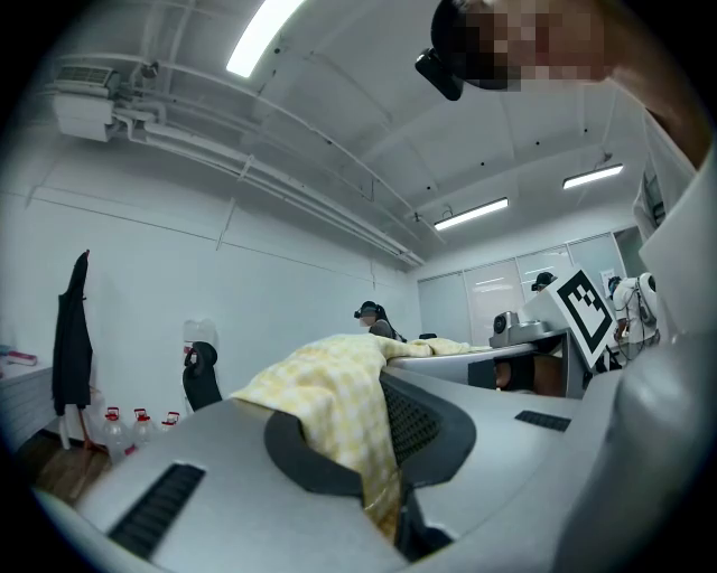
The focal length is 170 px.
depth margin the spot at pixel x=332, y=309 over the spot at pixel x=276, y=359:
0.66 m
range to the spot at pixel x=390, y=321:
3.08 m
the spot at pixel x=493, y=235 depth:
2.75 m
3D distance between the spot at pixel x=388, y=257 and the spot at pixel x=493, y=235:
2.21 m
the spot at pixel x=388, y=257 distance from viewpoint:
3.53 m
the spot at pixel x=515, y=278 vs the spot at pixel x=437, y=238 nearer:
the spot at pixel x=515, y=278
d(the spot at pixel x=437, y=238, the spot at pixel x=276, y=359):
3.82 m
spatial distance the spot at pixel x=390, y=321 to the spot at pixel x=332, y=309:
1.34 m
